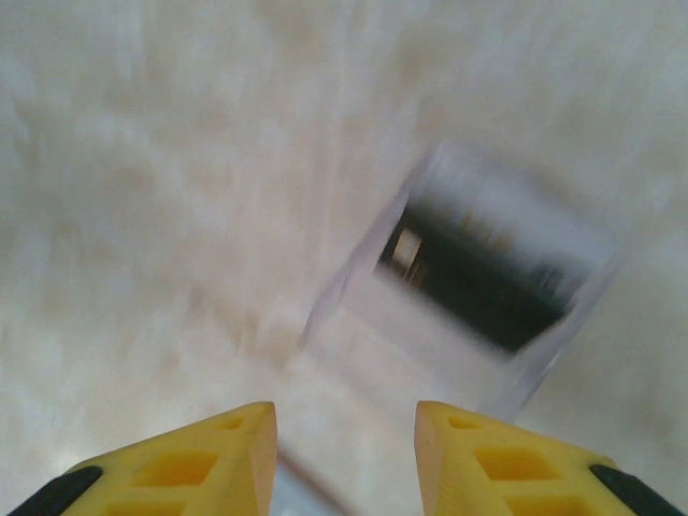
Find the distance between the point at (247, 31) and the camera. About 11.8 inches
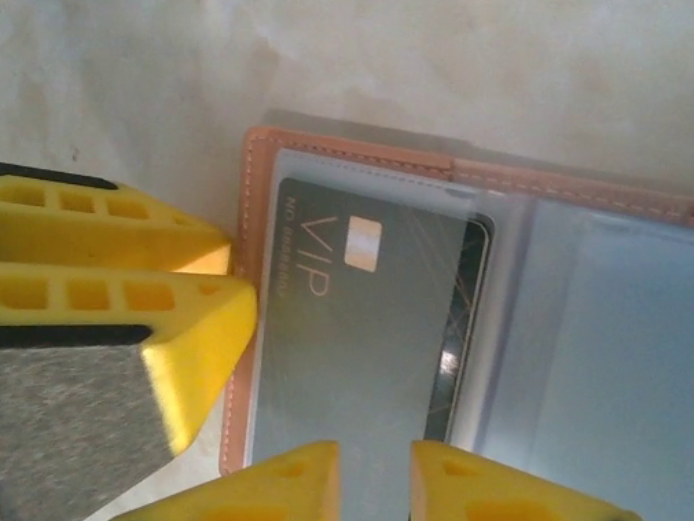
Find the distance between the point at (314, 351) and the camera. About 5.3 inches
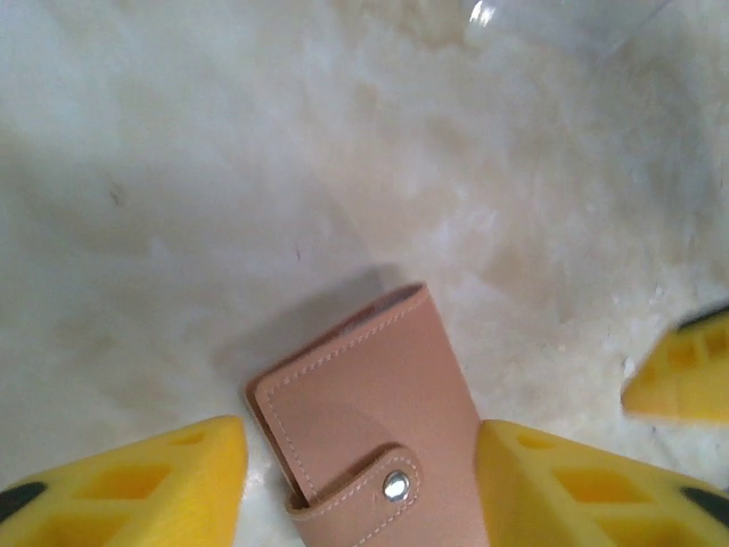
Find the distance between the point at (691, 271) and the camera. About 11.8 inches
